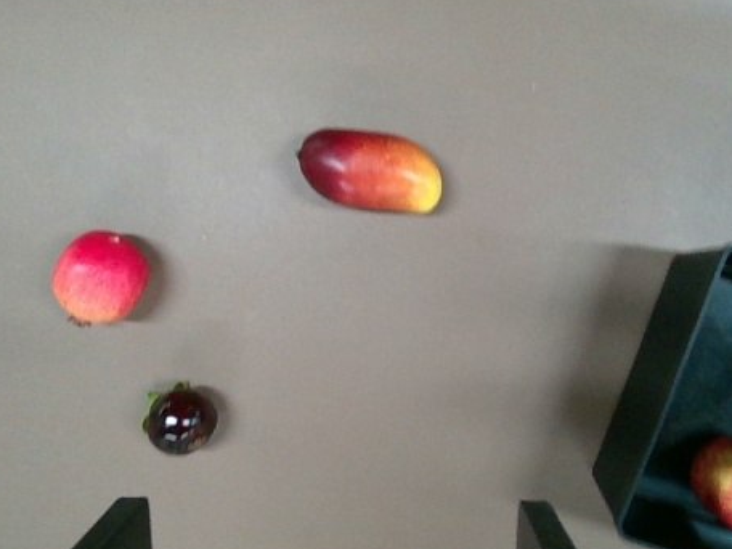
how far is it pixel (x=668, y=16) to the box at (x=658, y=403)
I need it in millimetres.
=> 327
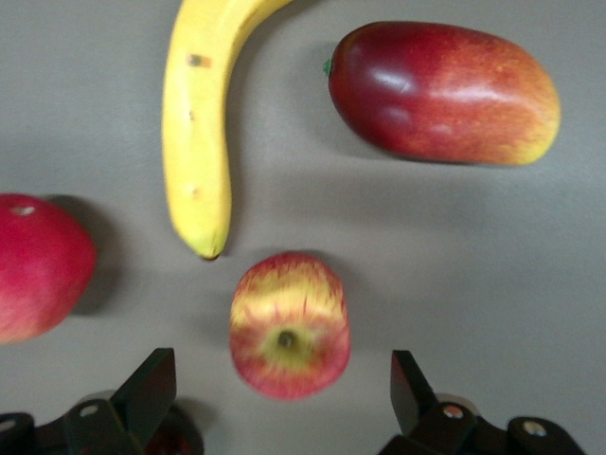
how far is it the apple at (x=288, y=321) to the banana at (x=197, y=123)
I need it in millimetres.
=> 110
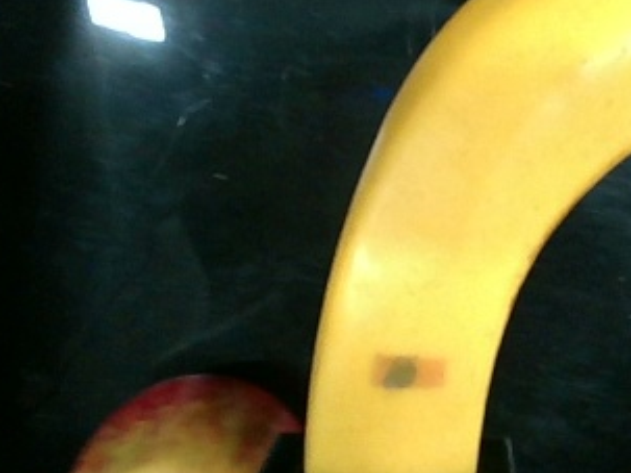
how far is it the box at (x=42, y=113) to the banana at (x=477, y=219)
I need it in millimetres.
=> 184
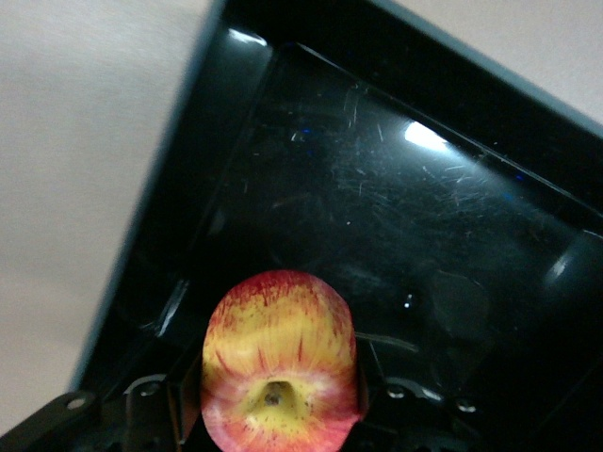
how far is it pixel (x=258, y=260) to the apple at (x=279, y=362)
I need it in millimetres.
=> 124
